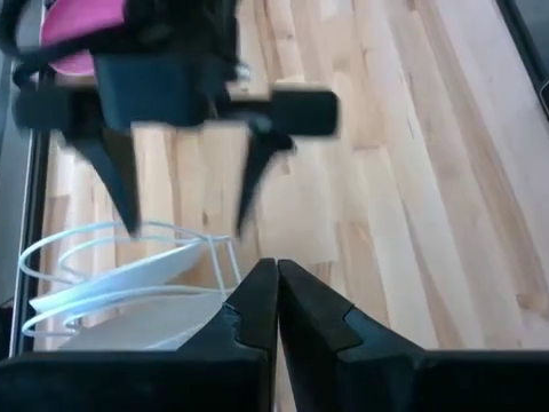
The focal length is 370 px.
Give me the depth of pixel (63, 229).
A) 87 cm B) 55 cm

B

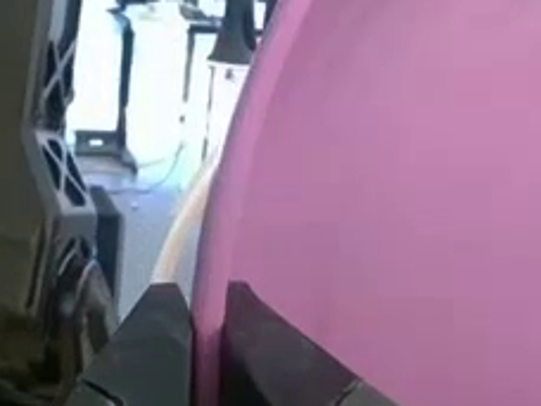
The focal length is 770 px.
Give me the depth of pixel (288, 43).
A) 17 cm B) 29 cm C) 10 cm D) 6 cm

C

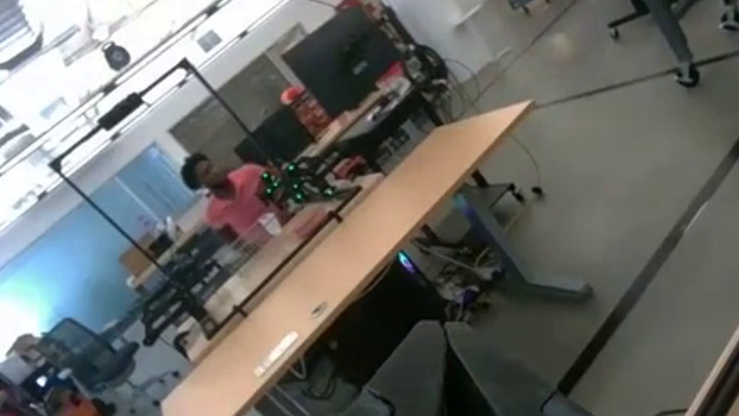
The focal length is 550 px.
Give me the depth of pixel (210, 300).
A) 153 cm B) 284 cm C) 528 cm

B

